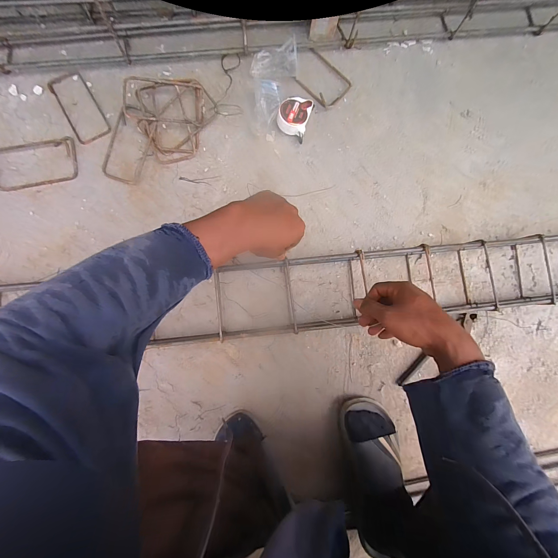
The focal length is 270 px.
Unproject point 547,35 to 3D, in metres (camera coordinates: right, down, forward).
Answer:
(0.641, -0.581, 0.634)

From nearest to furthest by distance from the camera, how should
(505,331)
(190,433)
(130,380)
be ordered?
1. (130,380)
2. (190,433)
3. (505,331)

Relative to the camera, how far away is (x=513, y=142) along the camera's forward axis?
0.621 meters

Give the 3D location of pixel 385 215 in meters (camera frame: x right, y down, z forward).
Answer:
(0.236, -0.140, 0.587)

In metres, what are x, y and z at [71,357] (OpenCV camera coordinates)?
(-0.163, 0.062, 0.208)

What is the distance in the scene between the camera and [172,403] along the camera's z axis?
52.4cm

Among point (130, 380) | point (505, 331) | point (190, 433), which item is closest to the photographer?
point (130, 380)

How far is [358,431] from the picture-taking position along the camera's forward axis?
0.488m

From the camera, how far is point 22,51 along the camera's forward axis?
54.7cm

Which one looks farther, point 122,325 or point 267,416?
point 267,416

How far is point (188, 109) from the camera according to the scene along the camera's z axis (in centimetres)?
56.1

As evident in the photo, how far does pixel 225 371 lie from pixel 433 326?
0.390 metres

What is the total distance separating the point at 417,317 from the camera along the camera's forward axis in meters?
0.334

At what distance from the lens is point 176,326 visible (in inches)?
20.99

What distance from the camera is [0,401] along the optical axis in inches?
6.31

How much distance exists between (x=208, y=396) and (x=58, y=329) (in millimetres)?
379

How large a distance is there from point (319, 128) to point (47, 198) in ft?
1.904

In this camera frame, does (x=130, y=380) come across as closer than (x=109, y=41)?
Yes

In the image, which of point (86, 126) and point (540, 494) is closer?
point (540, 494)

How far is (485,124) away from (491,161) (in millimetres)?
87

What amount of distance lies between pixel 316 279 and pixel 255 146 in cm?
31.2

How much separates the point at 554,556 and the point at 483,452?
7.5 cm

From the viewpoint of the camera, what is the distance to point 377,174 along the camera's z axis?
0.594 metres
